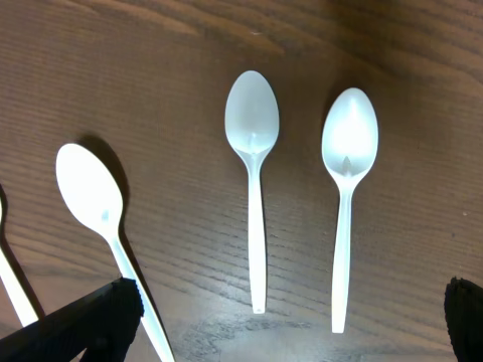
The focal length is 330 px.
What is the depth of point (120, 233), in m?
0.233
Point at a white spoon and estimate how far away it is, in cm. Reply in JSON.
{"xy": [251, 107], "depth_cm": 22.3}
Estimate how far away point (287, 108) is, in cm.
23.0
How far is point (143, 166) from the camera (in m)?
0.232
